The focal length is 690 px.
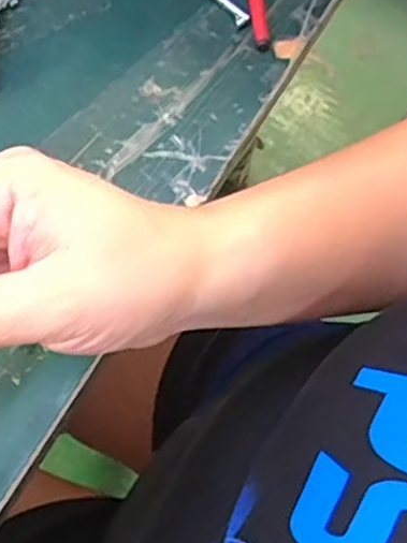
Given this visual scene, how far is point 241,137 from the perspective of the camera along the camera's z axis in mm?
372

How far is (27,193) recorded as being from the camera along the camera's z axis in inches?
8.38

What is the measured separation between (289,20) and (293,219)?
0.626 ft

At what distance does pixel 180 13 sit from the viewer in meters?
0.402

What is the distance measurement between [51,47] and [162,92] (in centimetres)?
7.2

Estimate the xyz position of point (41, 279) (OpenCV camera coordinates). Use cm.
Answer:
(-4.8, 0.2, 20.5)

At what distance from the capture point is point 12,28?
0.399 meters

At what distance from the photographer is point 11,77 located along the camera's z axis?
385 mm

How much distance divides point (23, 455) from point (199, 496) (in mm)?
83

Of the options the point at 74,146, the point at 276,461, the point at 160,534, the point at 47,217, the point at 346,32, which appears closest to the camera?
the point at 47,217

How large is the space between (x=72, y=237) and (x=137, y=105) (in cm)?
18.7

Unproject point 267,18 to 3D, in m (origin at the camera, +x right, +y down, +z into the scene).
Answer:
(0.037, -0.146, 0.396)

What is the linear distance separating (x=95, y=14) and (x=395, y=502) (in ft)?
1.038

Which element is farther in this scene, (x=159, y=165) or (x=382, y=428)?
(x=159, y=165)

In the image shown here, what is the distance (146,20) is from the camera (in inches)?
15.71

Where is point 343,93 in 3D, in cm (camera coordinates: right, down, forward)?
(24.5, -31.3, 121.5)

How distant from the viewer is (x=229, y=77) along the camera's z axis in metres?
0.384

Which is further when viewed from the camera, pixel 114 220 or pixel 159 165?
pixel 159 165

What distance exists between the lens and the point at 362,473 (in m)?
0.211

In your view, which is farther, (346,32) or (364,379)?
(346,32)

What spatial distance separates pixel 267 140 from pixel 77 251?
102.7 centimetres

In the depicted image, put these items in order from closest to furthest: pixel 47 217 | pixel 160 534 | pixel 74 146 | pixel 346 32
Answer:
1. pixel 47 217
2. pixel 160 534
3. pixel 74 146
4. pixel 346 32

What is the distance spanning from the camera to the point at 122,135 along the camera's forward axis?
37.4cm
